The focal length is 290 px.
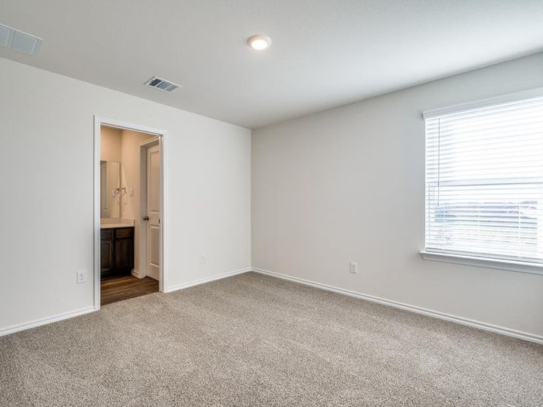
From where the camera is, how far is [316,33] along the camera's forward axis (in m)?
2.23

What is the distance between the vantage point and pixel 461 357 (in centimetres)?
233

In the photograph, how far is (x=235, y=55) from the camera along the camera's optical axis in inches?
99.6

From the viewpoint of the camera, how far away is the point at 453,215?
305 cm

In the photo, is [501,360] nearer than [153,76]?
Yes

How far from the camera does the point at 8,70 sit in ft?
8.28

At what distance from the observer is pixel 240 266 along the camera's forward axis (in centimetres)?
492

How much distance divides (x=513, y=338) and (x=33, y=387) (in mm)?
3813

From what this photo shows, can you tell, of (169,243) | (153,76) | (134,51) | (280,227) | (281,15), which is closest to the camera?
(281,15)

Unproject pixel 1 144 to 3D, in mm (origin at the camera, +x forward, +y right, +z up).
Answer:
(2502, -2435, 534)

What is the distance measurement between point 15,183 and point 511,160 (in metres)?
4.55

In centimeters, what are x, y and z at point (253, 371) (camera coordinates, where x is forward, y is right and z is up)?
(208, -13, -121)

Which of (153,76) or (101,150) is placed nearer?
(153,76)

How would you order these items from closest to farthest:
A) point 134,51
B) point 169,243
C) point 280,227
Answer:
point 134,51, point 169,243, point 280,227

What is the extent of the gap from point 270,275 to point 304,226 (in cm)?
108

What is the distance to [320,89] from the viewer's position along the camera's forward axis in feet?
10.9

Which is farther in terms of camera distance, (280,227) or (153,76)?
(280,227)

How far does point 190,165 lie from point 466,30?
10.9ft

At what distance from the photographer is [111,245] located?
4.62m

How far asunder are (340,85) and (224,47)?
1418mm

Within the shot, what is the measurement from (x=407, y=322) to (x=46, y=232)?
12.2ft

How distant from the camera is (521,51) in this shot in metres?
2.56

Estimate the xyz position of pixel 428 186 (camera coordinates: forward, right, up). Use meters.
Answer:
(3.20, 1.69, 0.18)
